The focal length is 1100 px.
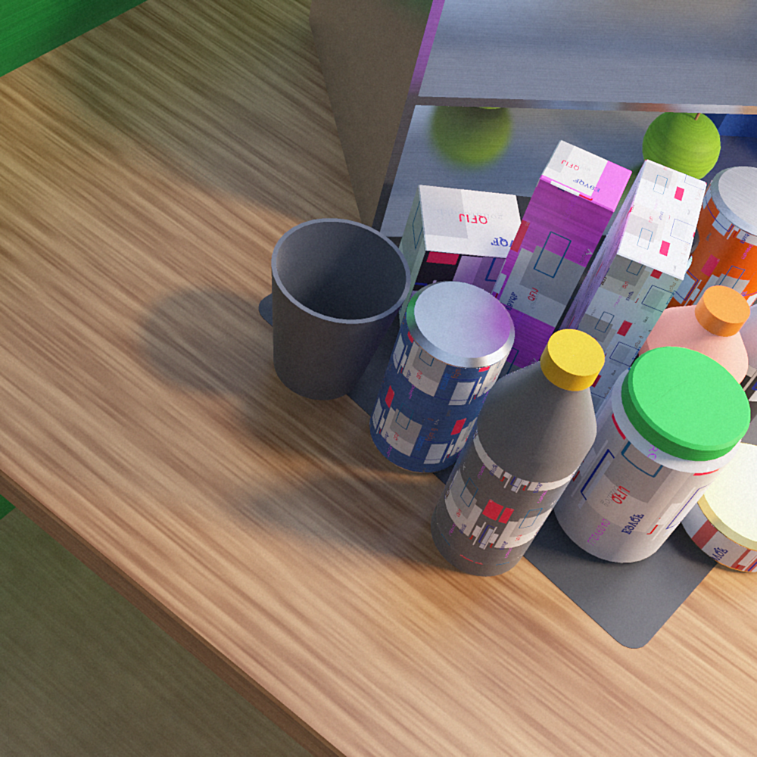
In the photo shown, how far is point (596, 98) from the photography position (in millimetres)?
771

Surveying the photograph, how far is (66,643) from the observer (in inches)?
51.63

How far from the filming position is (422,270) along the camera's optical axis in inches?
29.49

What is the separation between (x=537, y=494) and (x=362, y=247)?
21.1 cm

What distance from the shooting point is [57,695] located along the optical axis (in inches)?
50.12

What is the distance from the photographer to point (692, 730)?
2.140ft

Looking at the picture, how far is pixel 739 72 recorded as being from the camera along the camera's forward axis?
827 mm

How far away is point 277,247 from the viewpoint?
0.69 m

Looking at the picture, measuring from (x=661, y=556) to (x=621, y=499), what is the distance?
0.292ft

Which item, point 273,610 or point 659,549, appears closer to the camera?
point 273,610

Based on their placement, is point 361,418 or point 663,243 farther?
point 361,418

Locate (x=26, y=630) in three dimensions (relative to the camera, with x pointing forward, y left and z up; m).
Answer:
(1.312, 0.419, -0.299)

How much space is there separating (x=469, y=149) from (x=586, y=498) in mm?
362

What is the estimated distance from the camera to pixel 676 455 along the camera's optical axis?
0.62m

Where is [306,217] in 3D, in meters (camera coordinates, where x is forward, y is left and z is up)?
(0.846, 0.055, 0.123)

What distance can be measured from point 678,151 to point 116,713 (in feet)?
2.87

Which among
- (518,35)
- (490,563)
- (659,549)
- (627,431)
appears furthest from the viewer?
(518,35)

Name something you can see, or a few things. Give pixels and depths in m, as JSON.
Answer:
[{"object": "jar", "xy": [653, 453], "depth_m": 0.621}, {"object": "bottle", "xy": [519, 457], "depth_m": 0.586}]
